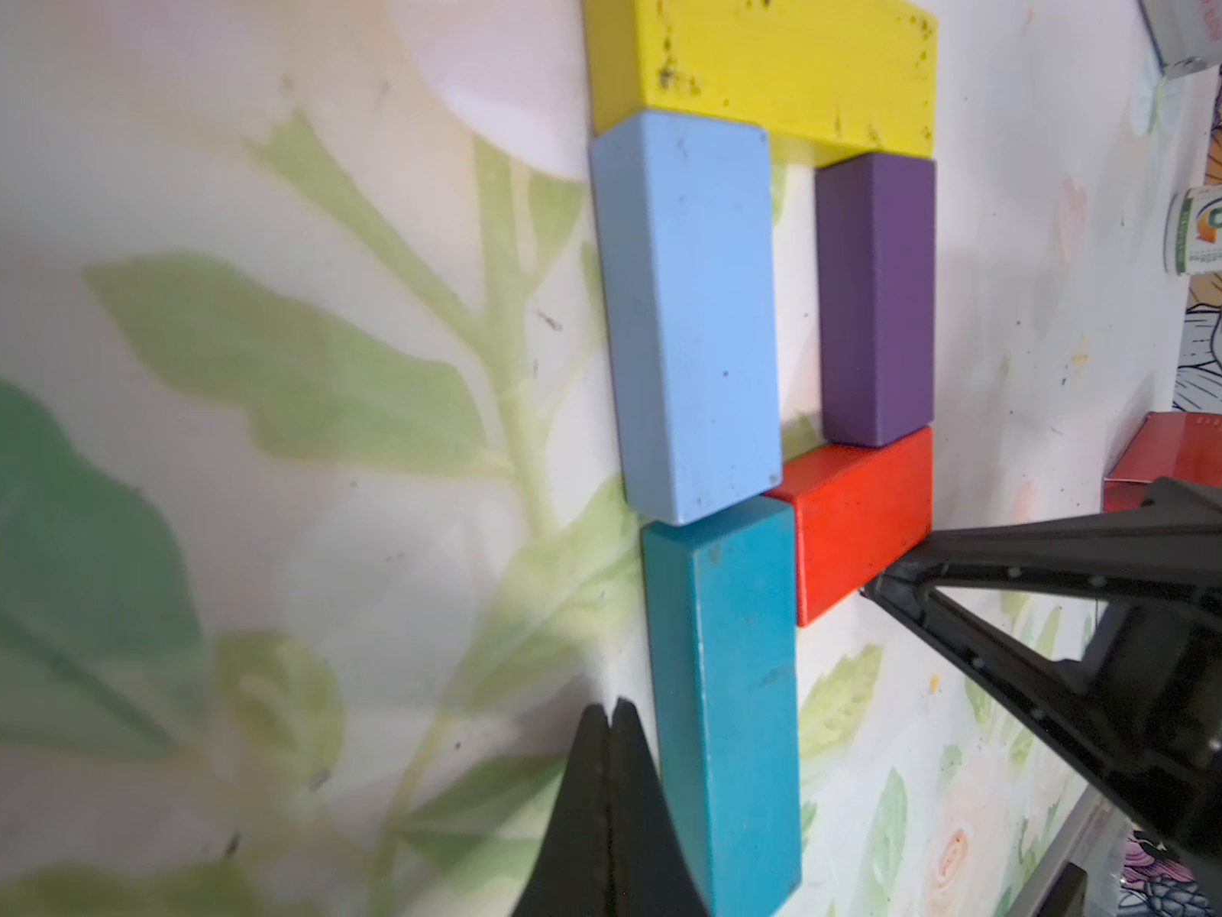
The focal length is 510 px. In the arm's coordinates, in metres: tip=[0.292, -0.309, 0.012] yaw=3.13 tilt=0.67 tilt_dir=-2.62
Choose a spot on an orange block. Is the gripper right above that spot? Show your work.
Orange block: pixel (857, 494)
Spot straight below the gripper: (596, 715)
Offset right in the picture ≈ 0.065 m
Offset up in the picture ≈ 0.035 m
Picture right, in the arm's axes = (cos(yaw), sin(yaw)) = (cos(3.13), sin(3.13)) = (-1.000, 0.012)
Picture up, in the arm's axes = (-sin(yaw), cos(yaw)) = (-0.012, -1.000)
Move = offset right * picture right + offset up * picture up = 0.065 * (-1.000, 0.012) + 0.035 * (-0.012, -1.000) = (-0.065, -0.034) m
Goal = tip + move = (0.292, -0.309) + (-0.065, -0.034) = (0.227, -0.343) m
Distance to move = sqrt((-0.065)^2 + (-0.034)^2) = 0.073 m
Lined up (within 0.02 m)? 0.073 >= 0.02, so no
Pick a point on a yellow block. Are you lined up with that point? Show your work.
Yellow block: pixel (822, 71)
Spot straight below the gripper: (596, 715)
Offset right in the picture ≈ 0.045 m
Offset up in the picture ≈ 0.115 m
Picture right, in the arm's axes = (cos(yaw), sin(yaw)) = (cos(3.13), sin(3.13)) = (-1.000, 0.012)
Picture up, in the arm's axes = (-sin(yaw), cos(yaw)) = (-0.012, -1.000)
Move = offset right * picture right + offset up * picture up = 0.045 * (-1.000, 0.012) + 0.115 * (-0.012, -1.000) = (-0.046, -0.114) m
Goal = tip + move = (0.292, -0.309) + (-0.046, -0.114) = (0.246, -0.423) m
Distance to move = sqrt((-0.046)^2 + (-0.114)^2) = 0.123 m
Lined up (within 0.02 m)? 0.123 >= 0.02, so no
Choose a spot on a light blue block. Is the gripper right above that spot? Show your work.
Light blue block: pixel (679, 170)
Spot straight below the gripper: (596, 715)
Offset right in the picture ≈ 0.009 m
Offset up in the picture ≈ 0.092 m
Picture right, in the arm's axes = (cos(yaw), sin(yaw)) = (cos(3.13), sin(3.13)) = (-1.000, 0.012)
Picture up, in the arm's axes = (-sin(yaw), cos(yaw)) = (-0.012, -1.000)
Move = offset right * picture right + offset up * picture up = 0.009 * (-1.000, 0.012) + 0.092 * (-0.012, -1.000) = (-0.010, -0.092) m
Goal = tip + move = (0.292, -0.309) + (-0.010, -0.092) = (0.282, -0.401) m
Distance to move = sqrt((-0.010)^2 + (-0.092)^2) = 0.093 m
Lined up (within 0.02 m)? 0.093 >= 0.02, so no
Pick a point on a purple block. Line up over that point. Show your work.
Purple block: pixel (877, 189)
Spot straight below the gripper: (596, 715)
Offset right in the picture ≈ 0.067 m
Offset up in the picture ≈ 0.099 m
Picture right, in the arm's axes = (cos(yaw), sin(yaw)) = (cos(3.13), sin(3.13)) = (-1.000, 0.012)
Picture up, in the arm's axes = (-sin(yaw), cos(yaw)) = (-0.012, -1.000)
Move = offset right * picture right + offset up * picture up = 0.067 * (-1.000, 0.012) + 0.099 * (-0.012, -1.000) = (-0.068, -0.098) m
Goal = tip + move = (0.292, -0.309) + (-0.068, -0.098) = (0.224, -0.407) m
Distance to move = sqrt((-0.068)^2 + (-0.098)^2) = 0.119 m
Lined up already (within 0.02 m)? 0.119 >= 0.02, so no
